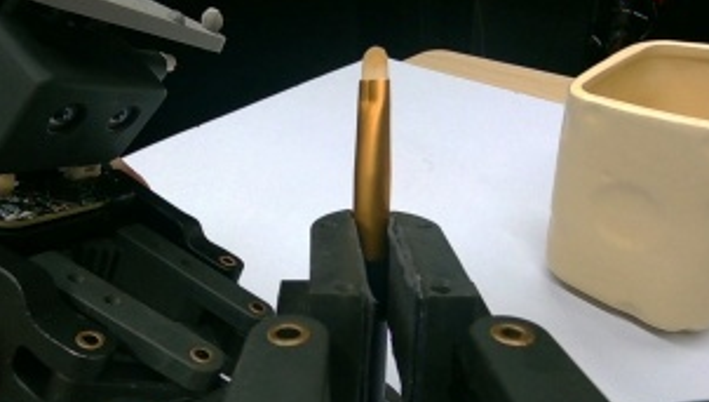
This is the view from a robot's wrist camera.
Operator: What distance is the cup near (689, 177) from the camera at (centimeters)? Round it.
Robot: 20 centimeters
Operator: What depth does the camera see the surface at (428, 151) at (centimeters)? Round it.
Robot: 43 centimeters
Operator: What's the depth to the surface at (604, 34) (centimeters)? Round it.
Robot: 172 centimeters
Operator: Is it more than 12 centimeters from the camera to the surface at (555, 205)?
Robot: Yes
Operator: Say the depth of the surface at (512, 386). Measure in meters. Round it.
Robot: 0.06 meters
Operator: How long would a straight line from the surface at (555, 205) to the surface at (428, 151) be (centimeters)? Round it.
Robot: 18 centimeters
